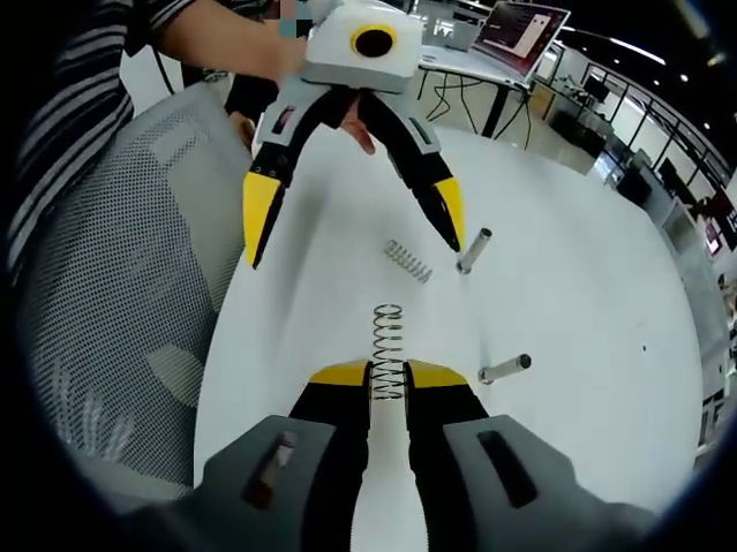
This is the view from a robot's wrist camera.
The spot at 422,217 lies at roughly 29 cm from the camera.
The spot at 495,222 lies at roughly 30 cm from the camera.
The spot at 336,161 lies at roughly 34 cm from the camera.
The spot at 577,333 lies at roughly 21 cm from the camera.
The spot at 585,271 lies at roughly 28 cm from the camera.
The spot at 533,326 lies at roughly 22 cm from the camera.
